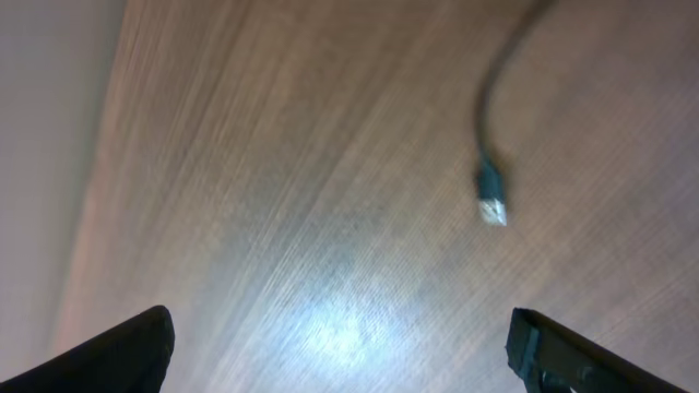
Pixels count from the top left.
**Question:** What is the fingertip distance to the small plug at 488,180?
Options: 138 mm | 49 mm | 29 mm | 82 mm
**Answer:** 138 mm

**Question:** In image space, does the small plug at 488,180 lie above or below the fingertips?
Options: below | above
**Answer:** above

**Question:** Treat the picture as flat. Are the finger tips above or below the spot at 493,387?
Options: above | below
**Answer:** above

